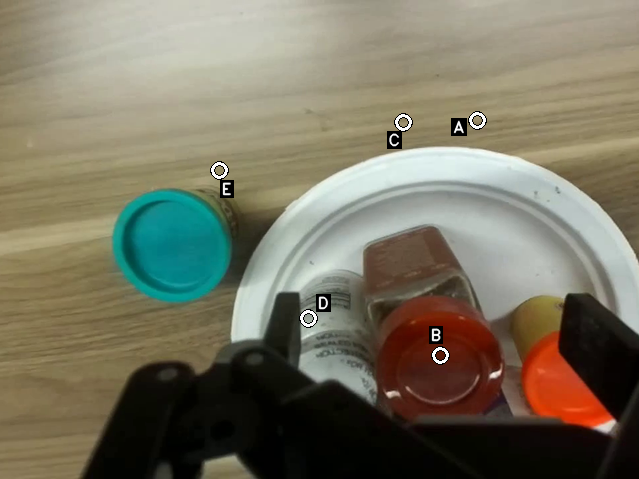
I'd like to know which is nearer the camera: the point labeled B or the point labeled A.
It looks like the point labeled B is nearer.

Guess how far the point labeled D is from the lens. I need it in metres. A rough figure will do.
Somewhere near 0.21 m.

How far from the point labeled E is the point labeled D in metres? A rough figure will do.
~0.10 m

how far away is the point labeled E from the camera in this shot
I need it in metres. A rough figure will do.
About 0.26 m from the camera.

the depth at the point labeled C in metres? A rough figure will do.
Maybe 0.24 m.

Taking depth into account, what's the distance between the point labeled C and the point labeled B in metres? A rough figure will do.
About 0.13 m.

